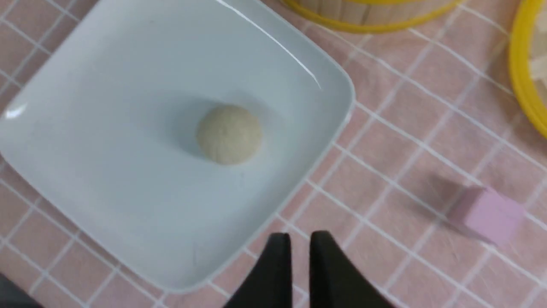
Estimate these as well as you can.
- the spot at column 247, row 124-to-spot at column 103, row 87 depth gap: 2 inches
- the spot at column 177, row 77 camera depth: 14 inches
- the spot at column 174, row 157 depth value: 14 inches
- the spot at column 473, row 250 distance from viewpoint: 13 inches
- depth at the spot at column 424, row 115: 13 inches
